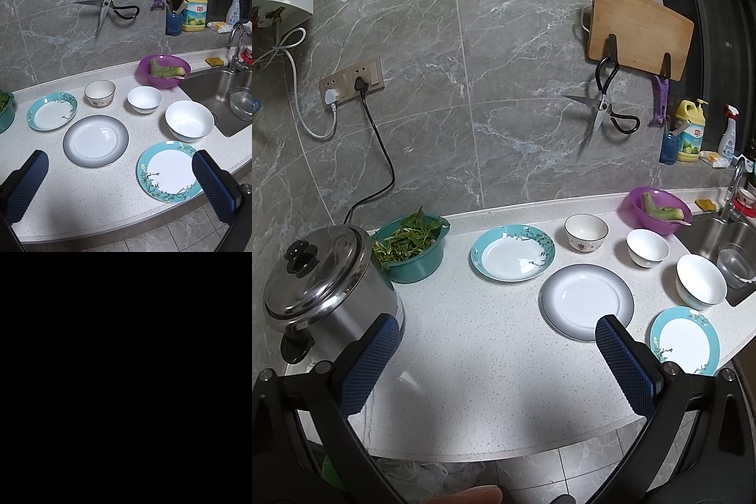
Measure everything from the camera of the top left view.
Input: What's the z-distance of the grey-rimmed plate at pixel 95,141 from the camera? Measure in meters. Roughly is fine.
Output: ~0.54 meters
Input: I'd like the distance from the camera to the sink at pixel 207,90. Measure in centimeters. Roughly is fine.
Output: ~83 centimeters
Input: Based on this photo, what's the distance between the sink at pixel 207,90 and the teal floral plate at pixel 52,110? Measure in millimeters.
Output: ~757 millimeters
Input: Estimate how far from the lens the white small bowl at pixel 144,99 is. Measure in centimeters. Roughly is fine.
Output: ~69 centimeters
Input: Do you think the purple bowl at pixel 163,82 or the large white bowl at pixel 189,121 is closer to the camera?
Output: the large white bowl
